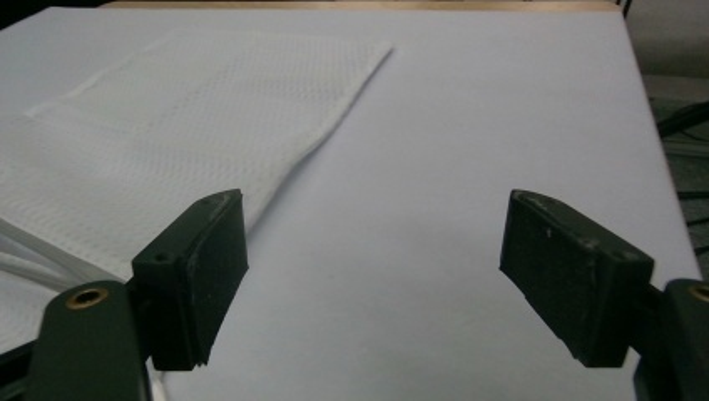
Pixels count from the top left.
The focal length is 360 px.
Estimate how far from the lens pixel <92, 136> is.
Close to 30.5 cm.
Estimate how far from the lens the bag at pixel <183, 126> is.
Close to 29.4 cm.
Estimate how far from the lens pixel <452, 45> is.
Close to 32.2 cm.
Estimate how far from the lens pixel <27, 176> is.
Close to 27.5 cm.
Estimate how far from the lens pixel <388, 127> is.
Close to 25.0 cm.
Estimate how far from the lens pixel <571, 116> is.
Close to 23.0 cm.
